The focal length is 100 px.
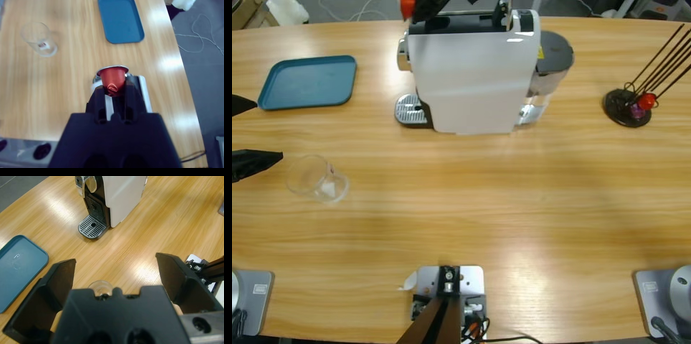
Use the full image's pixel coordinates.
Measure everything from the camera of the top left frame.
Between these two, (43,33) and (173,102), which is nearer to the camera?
(43,33)

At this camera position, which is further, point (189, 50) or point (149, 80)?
point (189, 50)

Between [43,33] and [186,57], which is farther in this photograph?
[186,57]

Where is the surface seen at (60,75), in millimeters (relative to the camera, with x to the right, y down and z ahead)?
(-181, -46, 344)

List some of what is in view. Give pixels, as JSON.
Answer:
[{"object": "red capsule", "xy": [112, 77]}]

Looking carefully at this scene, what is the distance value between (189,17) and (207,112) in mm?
1484

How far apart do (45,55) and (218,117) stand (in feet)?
6.521

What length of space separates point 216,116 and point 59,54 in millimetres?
1920

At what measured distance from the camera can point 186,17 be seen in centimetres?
161.5

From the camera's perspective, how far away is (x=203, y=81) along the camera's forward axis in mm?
1431

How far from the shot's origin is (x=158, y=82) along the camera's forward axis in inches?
16.26

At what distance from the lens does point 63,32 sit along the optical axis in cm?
37.3

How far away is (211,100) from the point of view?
1396mm

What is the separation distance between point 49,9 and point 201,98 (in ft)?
5.785

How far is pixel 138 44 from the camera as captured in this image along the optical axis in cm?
42.6

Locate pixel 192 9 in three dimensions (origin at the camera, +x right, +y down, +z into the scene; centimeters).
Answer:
(128.7, -132.9, 168.0)

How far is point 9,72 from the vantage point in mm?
314

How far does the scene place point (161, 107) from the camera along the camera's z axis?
397 mm
